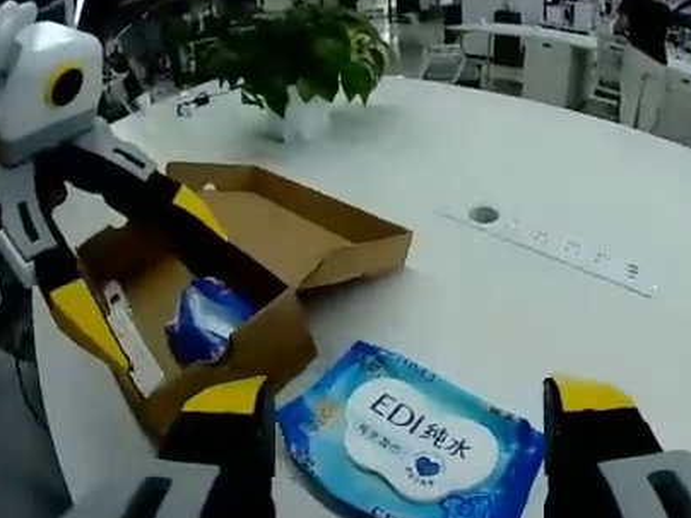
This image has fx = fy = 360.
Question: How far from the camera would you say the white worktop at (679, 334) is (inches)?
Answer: Around 9.7 in.

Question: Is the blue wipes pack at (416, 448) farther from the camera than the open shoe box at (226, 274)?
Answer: No.

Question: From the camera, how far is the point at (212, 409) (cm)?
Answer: Around 9.5 cm.

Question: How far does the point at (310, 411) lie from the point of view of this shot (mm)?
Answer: Around 240 mm.

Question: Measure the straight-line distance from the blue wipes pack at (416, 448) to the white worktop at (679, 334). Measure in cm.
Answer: Around 30.0 cm.

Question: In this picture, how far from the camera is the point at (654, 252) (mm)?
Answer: Around 338 mm.

